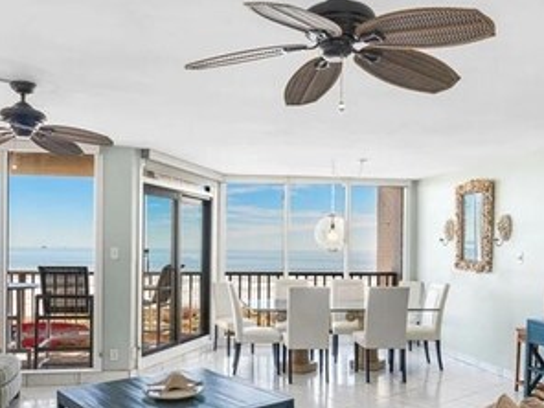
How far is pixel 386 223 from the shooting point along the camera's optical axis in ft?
26.7

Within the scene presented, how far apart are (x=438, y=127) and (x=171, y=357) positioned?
379 cm

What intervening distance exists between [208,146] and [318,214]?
110 inches

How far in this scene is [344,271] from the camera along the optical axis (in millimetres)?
7740

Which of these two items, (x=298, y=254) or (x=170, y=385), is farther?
(x=298, y=254)

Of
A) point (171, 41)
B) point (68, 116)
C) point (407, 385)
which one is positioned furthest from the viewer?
point (407, 385)

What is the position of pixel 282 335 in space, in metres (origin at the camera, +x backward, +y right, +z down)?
(-5.69, 0.10, 1.42)

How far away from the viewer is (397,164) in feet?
20.8

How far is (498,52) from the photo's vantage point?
2848 millimetres

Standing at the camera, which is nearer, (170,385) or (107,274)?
(170,385)

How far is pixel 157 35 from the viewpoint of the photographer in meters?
2.64

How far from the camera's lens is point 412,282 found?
681cm

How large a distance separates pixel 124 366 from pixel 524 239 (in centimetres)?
425

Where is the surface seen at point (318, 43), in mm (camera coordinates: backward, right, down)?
(-1963, 162, -559)

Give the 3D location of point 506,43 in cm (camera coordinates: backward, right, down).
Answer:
(-273, 113, -77)

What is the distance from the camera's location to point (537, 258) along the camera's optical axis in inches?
209

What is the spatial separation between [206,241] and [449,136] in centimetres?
349

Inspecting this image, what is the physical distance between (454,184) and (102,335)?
4482 mm

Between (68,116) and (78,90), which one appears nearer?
(78,90)

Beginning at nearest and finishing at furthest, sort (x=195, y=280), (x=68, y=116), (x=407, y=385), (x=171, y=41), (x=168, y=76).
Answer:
(x=171, y=41)
(x=168, y=76)
(x=68, y=116)
(x=407, y=385)
(x=195, y=280)

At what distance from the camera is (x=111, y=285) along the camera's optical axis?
5371 mm

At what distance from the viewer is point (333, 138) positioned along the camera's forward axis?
16.5 feet

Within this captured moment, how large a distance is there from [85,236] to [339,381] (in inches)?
117
